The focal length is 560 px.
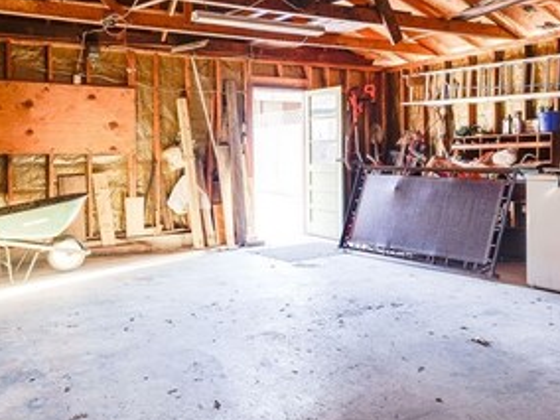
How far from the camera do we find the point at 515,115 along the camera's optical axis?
743 centimetres

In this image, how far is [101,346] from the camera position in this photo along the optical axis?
3848mm

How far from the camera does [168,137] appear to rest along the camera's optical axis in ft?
25.7

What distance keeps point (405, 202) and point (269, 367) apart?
4.08m

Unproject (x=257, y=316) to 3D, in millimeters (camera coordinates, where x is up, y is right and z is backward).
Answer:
(-840, -183, -4543)

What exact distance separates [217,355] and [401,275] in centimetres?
292

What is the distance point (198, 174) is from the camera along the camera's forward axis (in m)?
7.95

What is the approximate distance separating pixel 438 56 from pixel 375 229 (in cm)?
298

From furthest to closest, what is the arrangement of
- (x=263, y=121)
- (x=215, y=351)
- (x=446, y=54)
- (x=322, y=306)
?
(x=263, y=121) > (x=446, y=54) > (x=322, y=306) > (x=215, y=351)

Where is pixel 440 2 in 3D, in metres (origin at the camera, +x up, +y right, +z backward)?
(2.66, 2.06, -6.98)

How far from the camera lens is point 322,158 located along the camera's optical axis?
8812 millimetres

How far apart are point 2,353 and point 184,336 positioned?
3.88 ft

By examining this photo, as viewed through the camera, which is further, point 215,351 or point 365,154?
point 365,154

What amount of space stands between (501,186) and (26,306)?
4.92 m

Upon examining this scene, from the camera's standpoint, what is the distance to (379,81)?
930 cm

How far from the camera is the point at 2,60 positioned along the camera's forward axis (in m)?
6.73

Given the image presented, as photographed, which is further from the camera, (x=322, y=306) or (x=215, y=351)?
(x=322, y=306)

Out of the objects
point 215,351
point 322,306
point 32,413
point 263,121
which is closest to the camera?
point 32,413

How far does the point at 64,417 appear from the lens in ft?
9.25

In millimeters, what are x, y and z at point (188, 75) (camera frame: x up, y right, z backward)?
(1953, -1325, -7918)

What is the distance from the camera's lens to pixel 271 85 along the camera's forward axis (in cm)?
858

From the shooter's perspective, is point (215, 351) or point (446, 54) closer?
point (215, 351)

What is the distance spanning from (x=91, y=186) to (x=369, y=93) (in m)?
4.60
